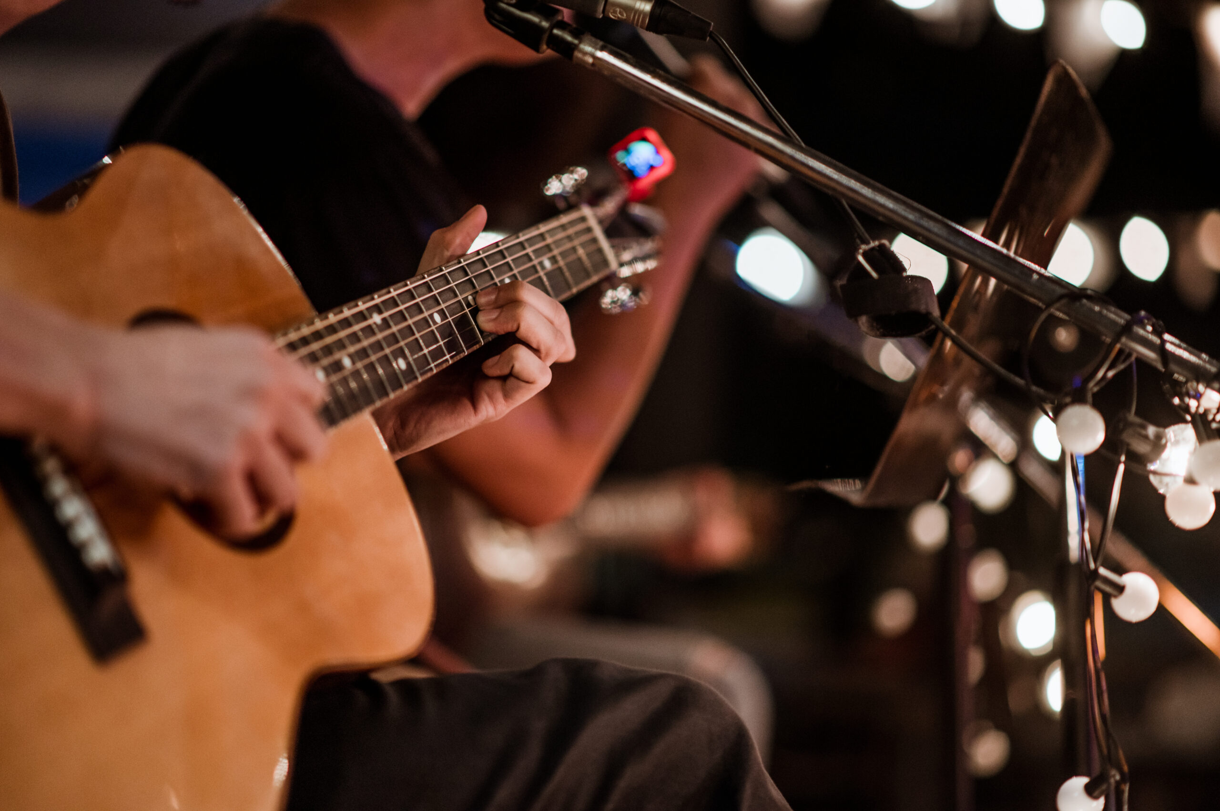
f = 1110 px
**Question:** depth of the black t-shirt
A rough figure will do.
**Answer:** 1.3m

